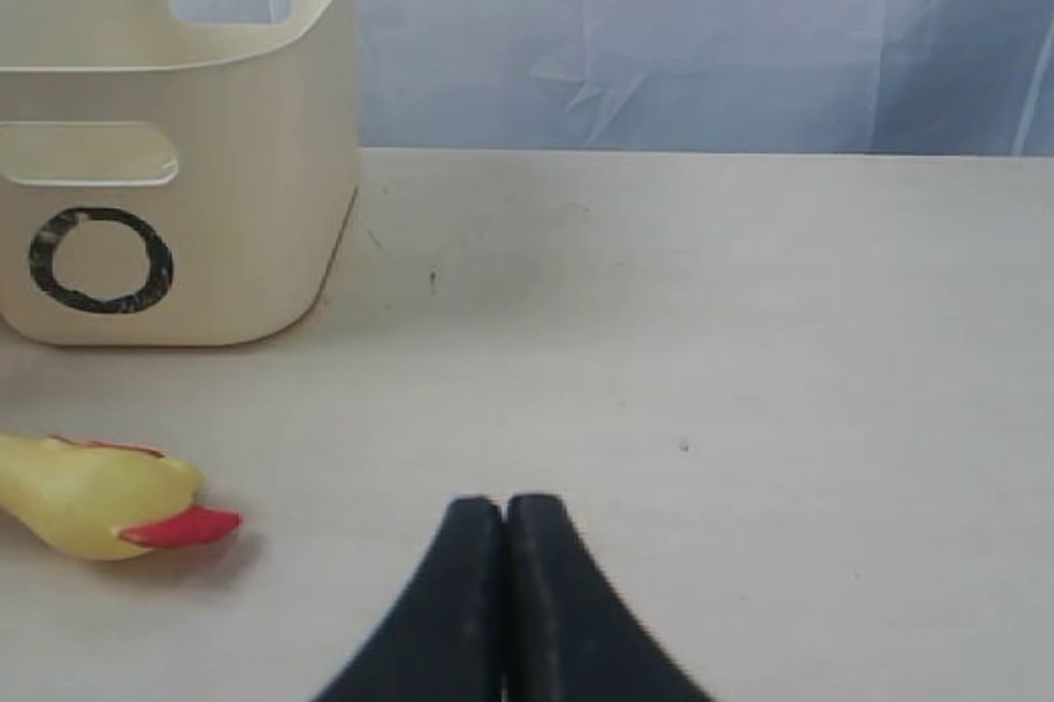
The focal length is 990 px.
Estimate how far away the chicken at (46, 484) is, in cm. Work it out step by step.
Physical size ≈ 3.6 cm
Edge pixels: (38, 534), (54, 438)
Size in the image = √((54 - 38)² + (534 - 438)²) = 97 px
Depth = focal length · physical size / size in the image = 990 · 3.6 / 97 = 36.7 cm
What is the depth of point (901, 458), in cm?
41.6
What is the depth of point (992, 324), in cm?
49.9
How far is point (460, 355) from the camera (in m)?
0.48
